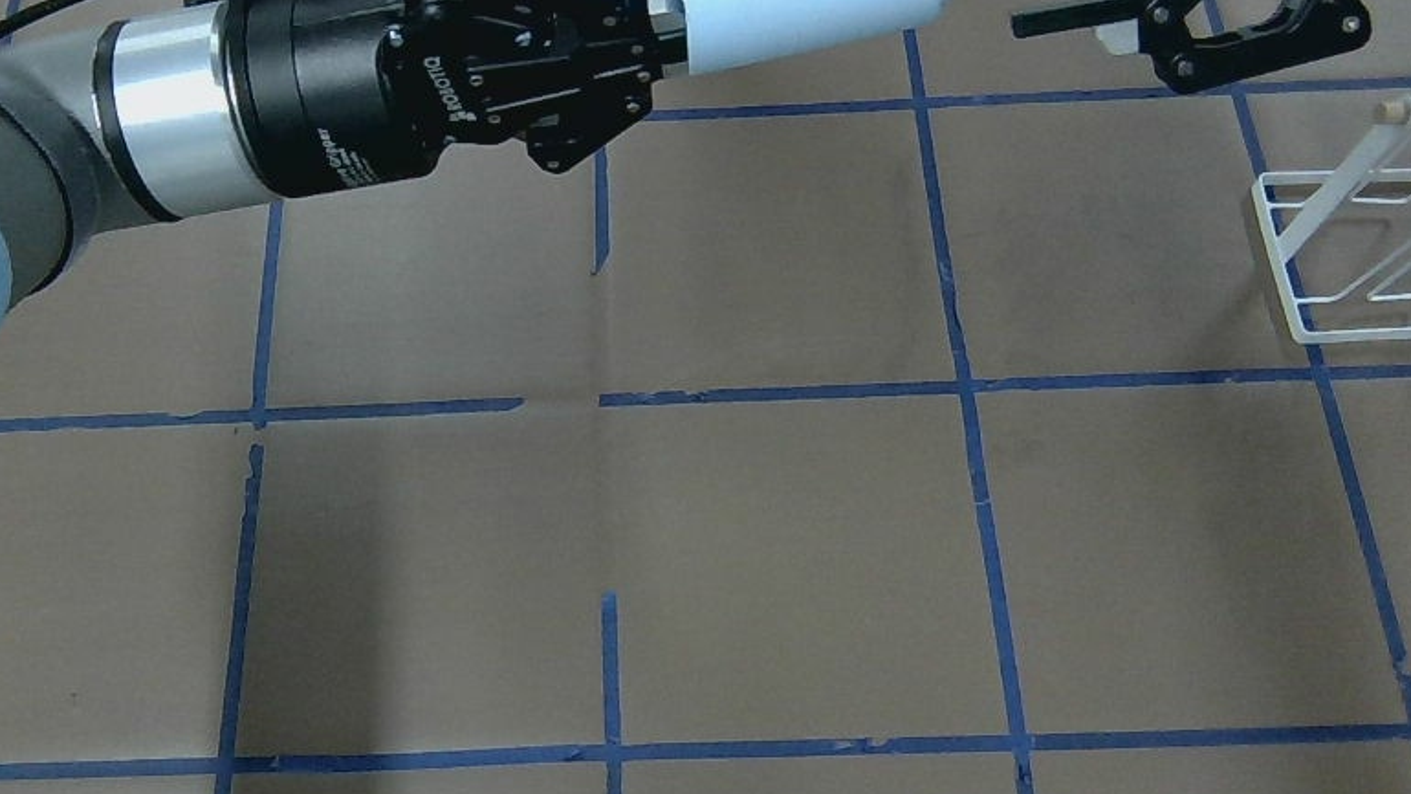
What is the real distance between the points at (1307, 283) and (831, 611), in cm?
41.4
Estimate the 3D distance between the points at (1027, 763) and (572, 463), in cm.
34.0
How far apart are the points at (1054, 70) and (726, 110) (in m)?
0.253
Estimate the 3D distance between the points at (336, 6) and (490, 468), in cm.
45.9
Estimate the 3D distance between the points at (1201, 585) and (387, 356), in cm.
55.7
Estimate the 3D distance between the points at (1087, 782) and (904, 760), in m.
0.109
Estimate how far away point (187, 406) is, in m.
0.900
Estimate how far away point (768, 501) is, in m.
0.848
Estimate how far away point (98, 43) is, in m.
0.461
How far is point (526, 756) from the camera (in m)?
0.787
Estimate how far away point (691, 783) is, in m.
0.776
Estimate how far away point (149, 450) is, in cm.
89.2
